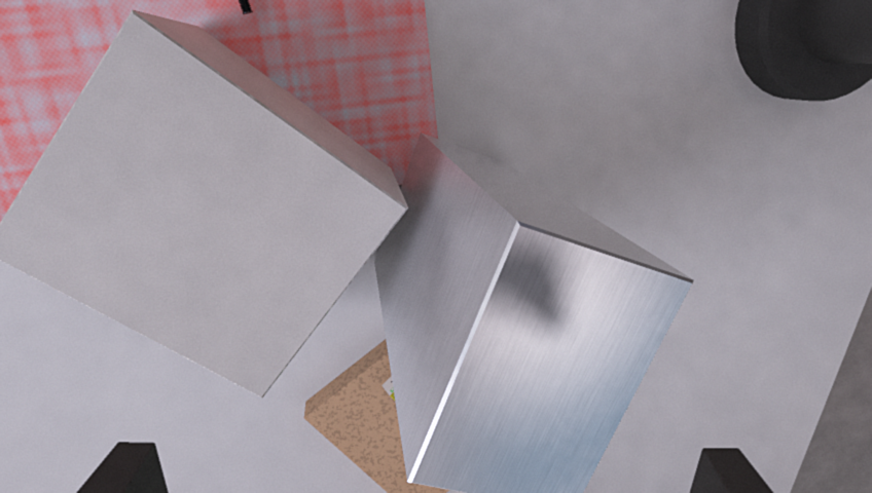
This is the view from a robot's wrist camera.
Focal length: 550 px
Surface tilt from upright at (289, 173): 90 deg
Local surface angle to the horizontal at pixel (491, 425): 0 deg
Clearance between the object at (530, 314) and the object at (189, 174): 9 mm
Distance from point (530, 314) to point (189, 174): 132 mm
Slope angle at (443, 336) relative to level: 90 deg
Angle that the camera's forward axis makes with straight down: 21 deg
